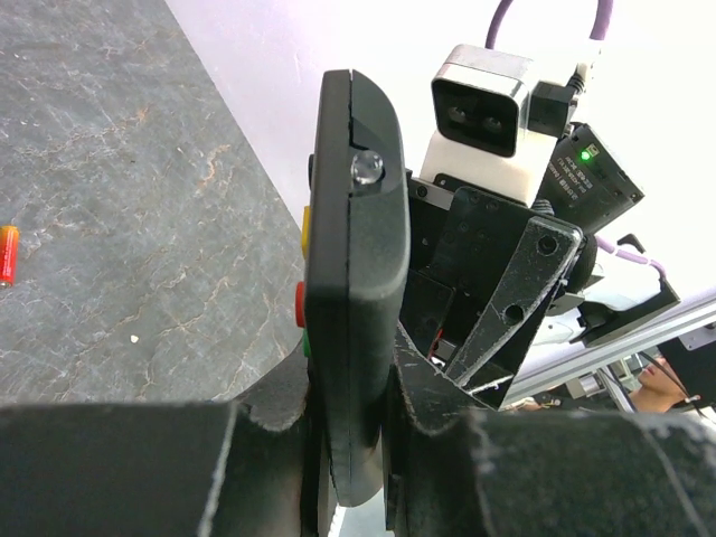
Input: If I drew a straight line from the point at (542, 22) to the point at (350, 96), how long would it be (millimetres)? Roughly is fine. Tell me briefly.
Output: Roughly 757mm.
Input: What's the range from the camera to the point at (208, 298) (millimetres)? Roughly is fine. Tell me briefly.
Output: Estimated at 453mm.
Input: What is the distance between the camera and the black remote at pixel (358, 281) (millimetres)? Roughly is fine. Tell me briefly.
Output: 56mm.
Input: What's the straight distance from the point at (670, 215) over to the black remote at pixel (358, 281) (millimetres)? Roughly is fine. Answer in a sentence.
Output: My estimate is 841mm.
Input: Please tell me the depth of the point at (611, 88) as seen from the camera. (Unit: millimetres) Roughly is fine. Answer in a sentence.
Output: I'd estimate 688mm.
